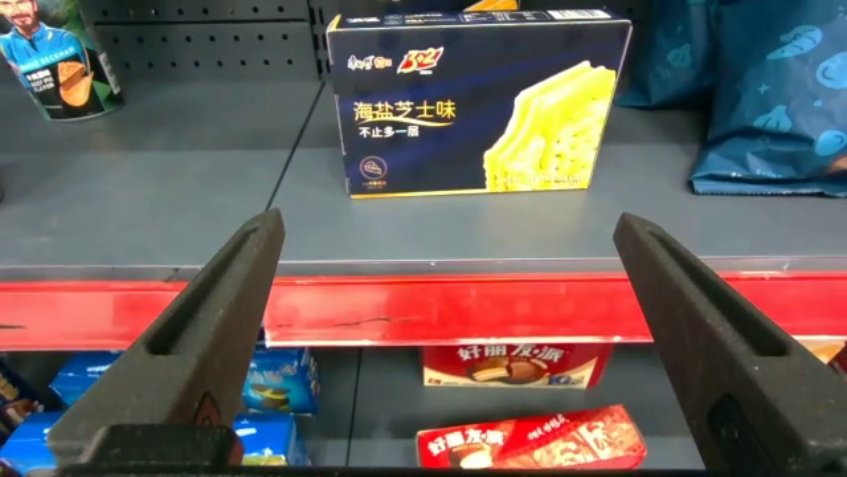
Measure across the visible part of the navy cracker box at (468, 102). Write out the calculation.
Real size ≈ 17.1 cm
Endpoints: (336, 107), (611, 98)
Size in the image = √((611 - 336)² + (107 - 98)²) = 275 px
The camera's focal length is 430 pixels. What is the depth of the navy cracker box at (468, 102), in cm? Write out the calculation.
Distance from the camera = focal length · real size / size in the image = 430 · 17.1 / 275 = 26.7 cm
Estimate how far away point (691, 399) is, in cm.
9.1
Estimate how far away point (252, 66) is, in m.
0.465
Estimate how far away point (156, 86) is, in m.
0.451
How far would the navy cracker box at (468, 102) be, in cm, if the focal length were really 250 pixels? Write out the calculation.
Distance from the camera = focal length · real size / size in the image = 250 · 17.1 / 275 = 15.5 cm
